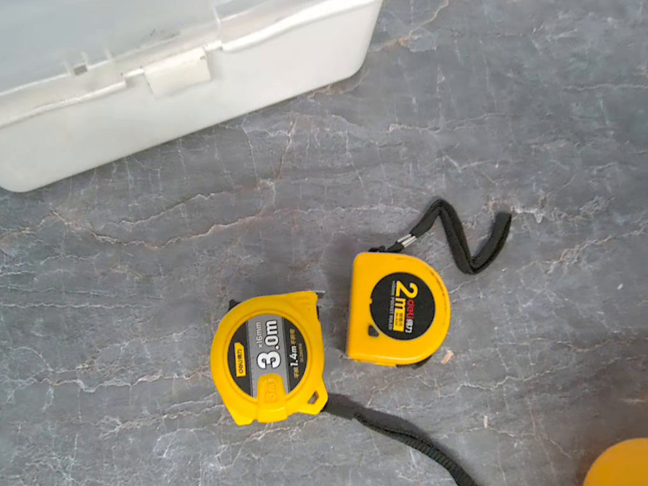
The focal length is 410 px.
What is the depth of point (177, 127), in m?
0.252
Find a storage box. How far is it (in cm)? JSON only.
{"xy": [36, 52], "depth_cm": 17.5}
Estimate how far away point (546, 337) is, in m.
0.247
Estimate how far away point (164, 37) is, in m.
0.190
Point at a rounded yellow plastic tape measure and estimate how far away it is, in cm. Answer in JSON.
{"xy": [265, 350], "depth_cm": 20.8}
